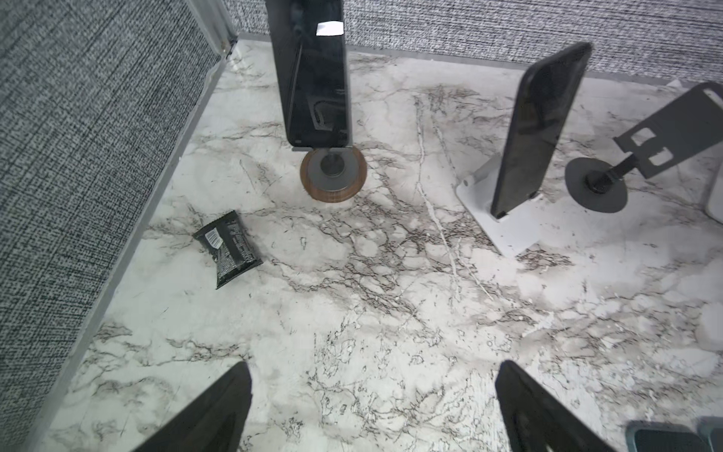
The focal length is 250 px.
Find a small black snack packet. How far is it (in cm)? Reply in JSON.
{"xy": [222, 236], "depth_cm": 30.0}
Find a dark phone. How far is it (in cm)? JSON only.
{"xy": [551, 79], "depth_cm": 19.6}
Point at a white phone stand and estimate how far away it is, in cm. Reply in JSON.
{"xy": [513, 232], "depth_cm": 32.0}
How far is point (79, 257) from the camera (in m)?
0.32
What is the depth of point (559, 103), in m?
0.22
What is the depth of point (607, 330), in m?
0.29
